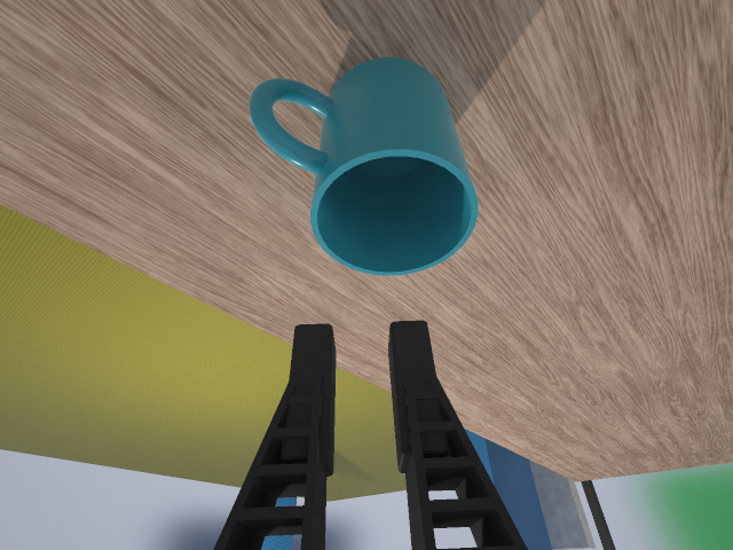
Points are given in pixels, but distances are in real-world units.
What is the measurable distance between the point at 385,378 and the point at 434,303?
0.620ft

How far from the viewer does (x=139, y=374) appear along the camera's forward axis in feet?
6.488

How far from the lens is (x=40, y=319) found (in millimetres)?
1548

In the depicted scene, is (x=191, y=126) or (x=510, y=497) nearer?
(x=191, y=126)

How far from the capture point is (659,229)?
11.47 inches

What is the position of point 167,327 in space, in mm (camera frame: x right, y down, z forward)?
(-874, 229, 1605)

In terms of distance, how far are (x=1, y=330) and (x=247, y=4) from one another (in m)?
2.159

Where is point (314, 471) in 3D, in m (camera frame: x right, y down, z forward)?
(-0.011, 0.040, 0.074)

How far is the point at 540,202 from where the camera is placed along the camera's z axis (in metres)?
0.269

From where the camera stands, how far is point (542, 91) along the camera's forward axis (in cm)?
20.7

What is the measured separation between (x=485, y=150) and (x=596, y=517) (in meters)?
2.074

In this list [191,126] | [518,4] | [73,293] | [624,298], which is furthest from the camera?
[73,293]

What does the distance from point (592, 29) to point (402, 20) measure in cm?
9.6

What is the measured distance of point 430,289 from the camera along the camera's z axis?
1.150ft

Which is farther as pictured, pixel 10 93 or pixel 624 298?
pixel 624 298

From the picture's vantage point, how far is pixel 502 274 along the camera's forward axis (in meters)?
0.334

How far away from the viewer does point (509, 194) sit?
263mm

